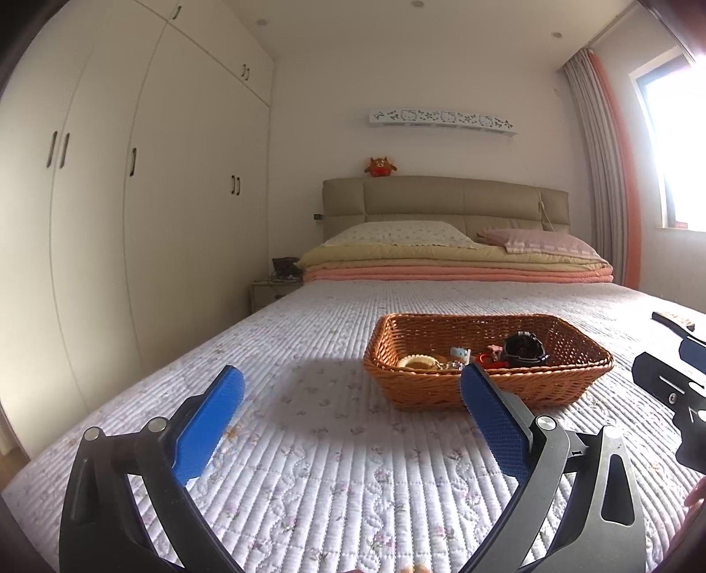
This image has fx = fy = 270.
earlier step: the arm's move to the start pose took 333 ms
Camera-wise, the quilted bedspread located at (309, 463) or the surface at (416, 127), which is closer? Answer: quilted bedspread located at (309, 463)
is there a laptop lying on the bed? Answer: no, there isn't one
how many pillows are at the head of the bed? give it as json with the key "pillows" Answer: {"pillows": 2}
In this picture, how far from the camera is the surface at (294, 223) in metres? Leave out the unit. Answer: 2.006
How distant is the wicker basket located at (574, 374) from the quilted bedspread located at (309, 463) in metres? Leave out the unit. Answer: 0.255
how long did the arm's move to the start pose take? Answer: 333 ms
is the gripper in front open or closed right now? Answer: it's open
